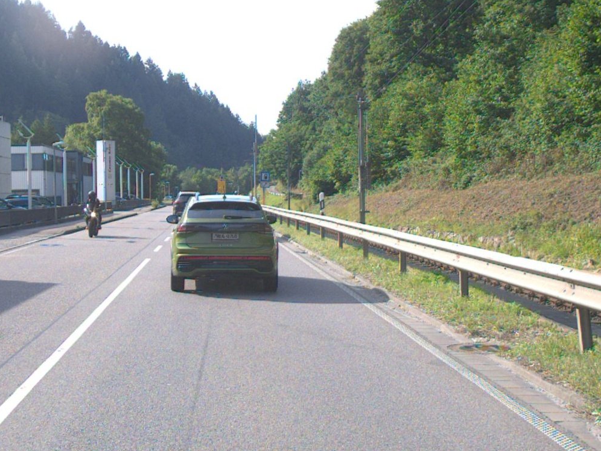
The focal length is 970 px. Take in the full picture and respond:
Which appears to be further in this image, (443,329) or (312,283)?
(312,283)

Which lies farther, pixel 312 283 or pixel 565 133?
pixel 565 133

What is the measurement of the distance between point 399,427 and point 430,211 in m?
45.4

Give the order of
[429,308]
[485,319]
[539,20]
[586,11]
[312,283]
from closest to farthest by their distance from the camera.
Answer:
[485,319], [429,308], [312,283], [586,11], [539,20]

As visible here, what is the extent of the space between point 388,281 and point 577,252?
1341cm

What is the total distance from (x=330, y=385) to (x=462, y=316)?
157 inches

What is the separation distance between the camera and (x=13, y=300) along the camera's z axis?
14054 mm

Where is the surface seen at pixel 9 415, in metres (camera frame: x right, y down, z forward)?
(-2.04, 1.27, 6.75)

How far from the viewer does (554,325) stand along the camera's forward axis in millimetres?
10645

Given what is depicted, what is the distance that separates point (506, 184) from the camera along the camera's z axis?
4377cm

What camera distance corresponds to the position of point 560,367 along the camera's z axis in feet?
27.2

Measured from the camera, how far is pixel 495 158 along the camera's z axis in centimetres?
5002

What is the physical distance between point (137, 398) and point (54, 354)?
222cm

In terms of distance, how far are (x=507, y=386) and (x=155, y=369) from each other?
120 inches

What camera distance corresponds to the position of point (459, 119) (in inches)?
2152

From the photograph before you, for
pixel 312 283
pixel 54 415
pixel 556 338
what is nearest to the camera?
pixel 54 415

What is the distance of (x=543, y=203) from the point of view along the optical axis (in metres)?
35.7

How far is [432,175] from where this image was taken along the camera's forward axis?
6453cm

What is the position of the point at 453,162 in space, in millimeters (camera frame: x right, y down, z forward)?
(9138, -3601, 59100)

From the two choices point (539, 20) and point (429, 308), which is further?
point (539, 20)

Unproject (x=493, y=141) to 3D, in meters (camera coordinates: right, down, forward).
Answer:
(9.47, -3.93, 48.65)

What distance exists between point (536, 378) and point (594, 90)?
87.7 ft

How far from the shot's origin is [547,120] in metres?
43.1
